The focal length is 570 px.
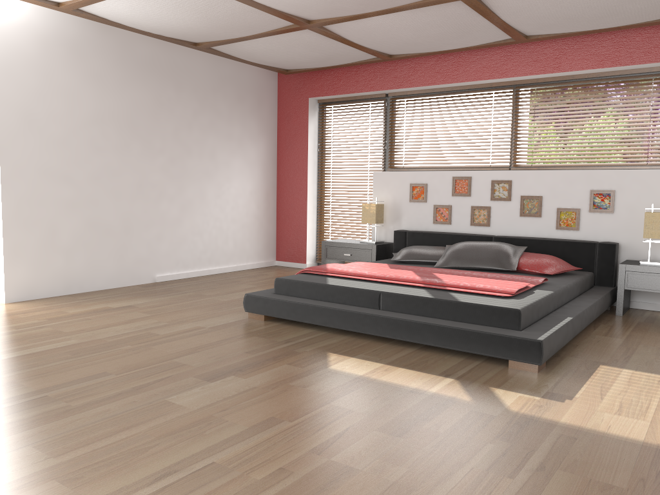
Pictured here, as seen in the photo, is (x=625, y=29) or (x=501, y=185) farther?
(x=501, y=185)

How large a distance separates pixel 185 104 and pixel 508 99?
132 inches

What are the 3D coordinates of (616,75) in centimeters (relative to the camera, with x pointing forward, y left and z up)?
(521, -261, 157)

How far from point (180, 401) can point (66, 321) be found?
1.94 metres

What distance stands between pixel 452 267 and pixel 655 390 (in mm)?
2287

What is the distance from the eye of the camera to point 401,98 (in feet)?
21.1

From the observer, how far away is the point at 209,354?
334cm

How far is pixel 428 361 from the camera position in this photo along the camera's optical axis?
327 centimetres

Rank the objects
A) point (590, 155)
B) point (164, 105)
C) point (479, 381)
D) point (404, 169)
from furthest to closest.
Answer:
point (404, 169)
point (164, 105)
point (590, 155)
point (479, 381)

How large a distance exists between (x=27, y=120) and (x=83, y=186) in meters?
0.73

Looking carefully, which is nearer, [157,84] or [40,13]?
[40,13]

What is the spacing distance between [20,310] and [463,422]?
359cm

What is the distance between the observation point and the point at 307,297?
4.14 meters

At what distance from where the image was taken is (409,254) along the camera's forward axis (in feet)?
17.4

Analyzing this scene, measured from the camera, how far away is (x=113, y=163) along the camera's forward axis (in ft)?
17.7

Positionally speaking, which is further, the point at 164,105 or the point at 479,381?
the point at 164,105

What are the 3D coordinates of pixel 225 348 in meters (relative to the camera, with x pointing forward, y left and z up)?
(3.47, 0.64, -0.61)

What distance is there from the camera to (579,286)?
4.49 m

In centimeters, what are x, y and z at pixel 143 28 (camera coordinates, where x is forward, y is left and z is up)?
(498, 163, 191)

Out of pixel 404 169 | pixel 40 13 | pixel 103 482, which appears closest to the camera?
pixel 103 482

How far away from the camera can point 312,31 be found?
501 cm

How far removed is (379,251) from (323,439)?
3877mm

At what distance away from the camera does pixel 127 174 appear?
5541 millimetres
